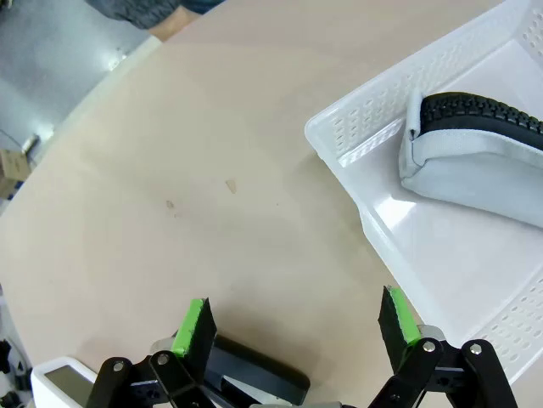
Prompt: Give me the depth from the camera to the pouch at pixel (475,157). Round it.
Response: 16 cm from the camera.

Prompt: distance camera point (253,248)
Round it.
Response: It's 25 cm away.

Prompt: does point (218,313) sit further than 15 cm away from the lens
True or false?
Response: True

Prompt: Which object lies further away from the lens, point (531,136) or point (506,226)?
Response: Point (506,226) is farther.

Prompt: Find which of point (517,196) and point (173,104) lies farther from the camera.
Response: I'd go with point (173,104).

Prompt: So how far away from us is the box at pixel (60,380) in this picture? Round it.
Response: Around 22 cm.

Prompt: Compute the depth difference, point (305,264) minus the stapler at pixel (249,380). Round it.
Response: Around 3 cm, I think.

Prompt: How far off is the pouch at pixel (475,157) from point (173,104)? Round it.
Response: Just about 27 cm.

